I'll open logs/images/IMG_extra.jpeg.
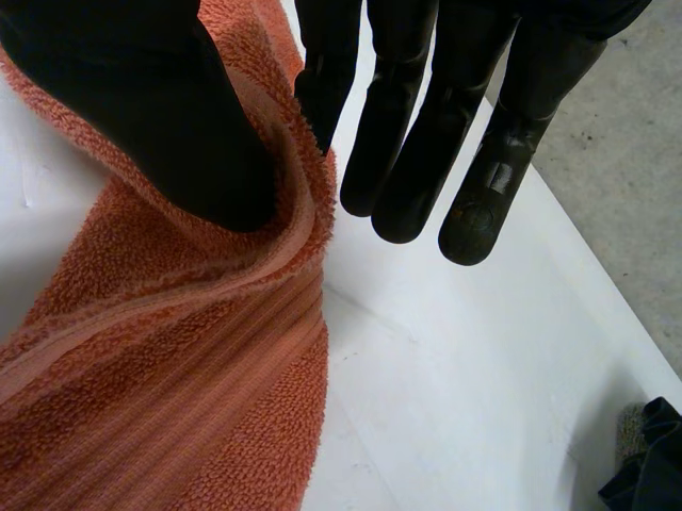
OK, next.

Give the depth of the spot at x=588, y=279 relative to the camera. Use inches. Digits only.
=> 20.2
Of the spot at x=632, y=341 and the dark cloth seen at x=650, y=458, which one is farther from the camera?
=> spot at x=632, y=341
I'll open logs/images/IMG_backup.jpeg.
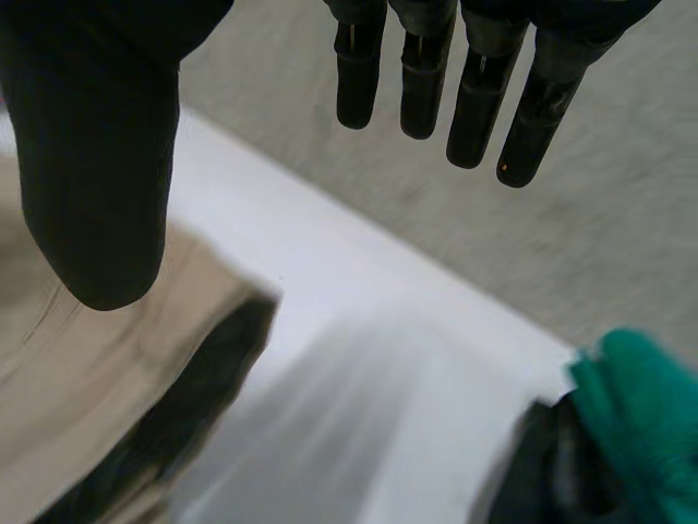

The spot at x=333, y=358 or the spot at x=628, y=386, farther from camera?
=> spot at x=333, y=358
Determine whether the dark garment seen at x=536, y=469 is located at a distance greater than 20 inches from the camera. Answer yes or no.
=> no
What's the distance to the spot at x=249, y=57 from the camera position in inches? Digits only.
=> 27.3
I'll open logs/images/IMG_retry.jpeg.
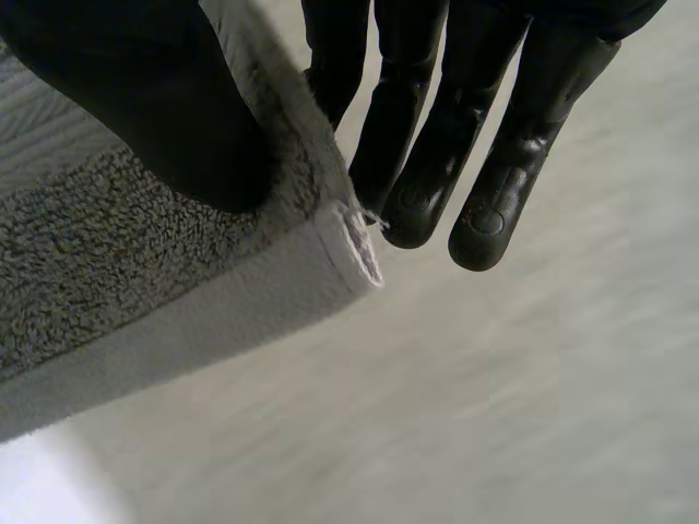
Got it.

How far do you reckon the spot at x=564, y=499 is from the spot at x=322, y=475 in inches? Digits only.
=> 15.6
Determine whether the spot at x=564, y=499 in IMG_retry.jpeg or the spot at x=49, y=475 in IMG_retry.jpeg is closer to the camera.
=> spot at x=49, y=475 in IMG_retry.jpeg
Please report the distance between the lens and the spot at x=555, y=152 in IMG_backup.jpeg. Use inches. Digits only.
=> 22.3
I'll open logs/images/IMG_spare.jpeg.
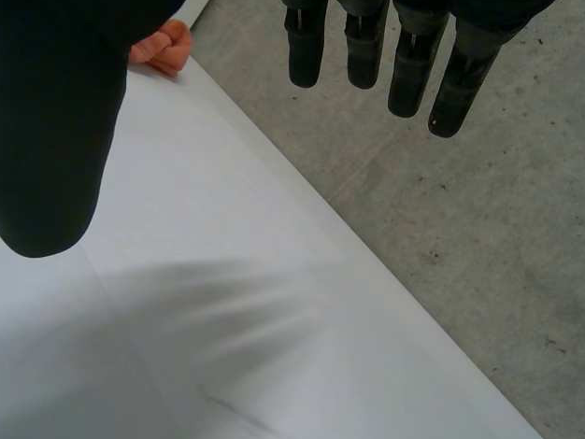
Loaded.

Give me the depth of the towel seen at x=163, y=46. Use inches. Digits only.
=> 19.7
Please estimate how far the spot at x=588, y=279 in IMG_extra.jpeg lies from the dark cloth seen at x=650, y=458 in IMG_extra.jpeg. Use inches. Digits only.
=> 11.8
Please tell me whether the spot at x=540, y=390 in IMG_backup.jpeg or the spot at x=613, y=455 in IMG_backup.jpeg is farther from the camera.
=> spot at x=540, y=390 in IMG_backup.jpeg
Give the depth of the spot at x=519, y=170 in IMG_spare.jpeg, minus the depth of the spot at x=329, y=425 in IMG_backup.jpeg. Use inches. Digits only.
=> 10.1
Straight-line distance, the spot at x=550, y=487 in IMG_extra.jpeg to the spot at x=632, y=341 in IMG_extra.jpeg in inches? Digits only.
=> 13.5
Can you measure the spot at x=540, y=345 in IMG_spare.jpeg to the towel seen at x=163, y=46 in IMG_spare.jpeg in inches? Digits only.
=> 27.5
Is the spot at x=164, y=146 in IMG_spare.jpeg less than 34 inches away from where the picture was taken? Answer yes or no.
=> yes
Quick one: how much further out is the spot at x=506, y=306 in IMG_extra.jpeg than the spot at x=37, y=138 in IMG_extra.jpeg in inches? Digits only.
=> 7.0
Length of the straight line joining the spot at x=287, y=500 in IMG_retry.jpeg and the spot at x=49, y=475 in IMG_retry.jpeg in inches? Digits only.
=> 11.9
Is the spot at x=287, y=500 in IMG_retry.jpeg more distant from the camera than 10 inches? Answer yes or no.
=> yes
